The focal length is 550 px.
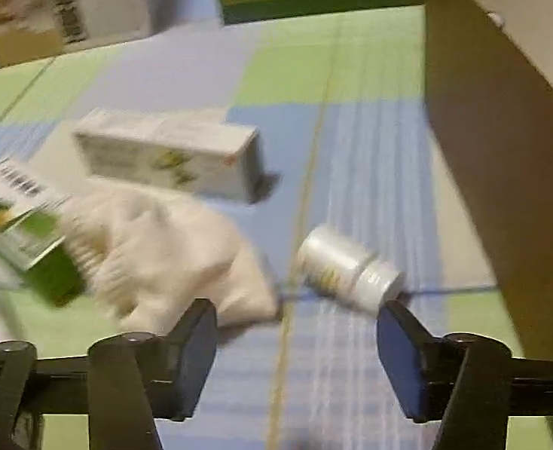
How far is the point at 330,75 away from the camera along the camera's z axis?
1.398 ft

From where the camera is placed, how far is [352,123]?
37.6 cm

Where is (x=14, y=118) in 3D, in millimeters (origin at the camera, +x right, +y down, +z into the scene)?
(-229, -89, 448)

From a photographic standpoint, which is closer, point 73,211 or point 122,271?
point 122,271

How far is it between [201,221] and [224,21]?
30.8cm

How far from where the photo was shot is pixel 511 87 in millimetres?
198

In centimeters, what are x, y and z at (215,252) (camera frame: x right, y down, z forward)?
(-2.9, 1.3, 26.2)

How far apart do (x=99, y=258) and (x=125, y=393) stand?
20.2 centimetres

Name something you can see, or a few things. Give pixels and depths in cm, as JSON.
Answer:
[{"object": "white bottle", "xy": [347, 267], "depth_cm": 25.5}]

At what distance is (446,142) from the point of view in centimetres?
31.9

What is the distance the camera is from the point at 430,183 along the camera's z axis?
32.1 cm

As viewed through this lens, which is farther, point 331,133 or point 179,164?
point 331,133

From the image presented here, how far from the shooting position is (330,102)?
399mm

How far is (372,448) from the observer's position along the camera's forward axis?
211 millimetres

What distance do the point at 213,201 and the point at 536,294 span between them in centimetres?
19.6

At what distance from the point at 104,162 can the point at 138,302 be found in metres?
0.139

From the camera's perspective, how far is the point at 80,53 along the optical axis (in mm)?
527

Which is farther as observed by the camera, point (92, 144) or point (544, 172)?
point (92, 144)
